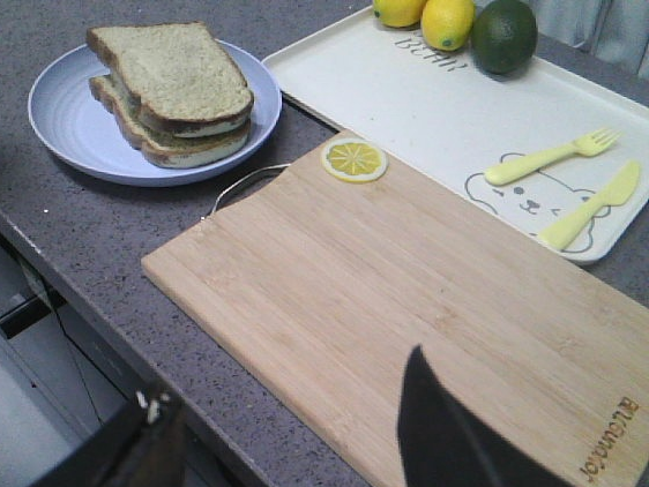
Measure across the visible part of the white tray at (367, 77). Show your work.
True size ≈ 34.3 cm
Edge pixels: (301, 39), (607, 180)
Size in pixels = √((607 − 301)² + (180 − 39)²) = 337 px
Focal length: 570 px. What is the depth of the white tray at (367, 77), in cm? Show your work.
Depth = focal length × true size ÷ size in pixels = 570 × 34.3 ÷ 337 = 58.0 cm
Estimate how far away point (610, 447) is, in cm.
34.3
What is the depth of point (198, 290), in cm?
40.0
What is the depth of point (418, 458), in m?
0.10
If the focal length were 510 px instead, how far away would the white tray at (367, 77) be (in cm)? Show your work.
Depth = focal length × true size ÷ size in pixels = 510 × 34.3 ÷ 337 = 51.9 cm
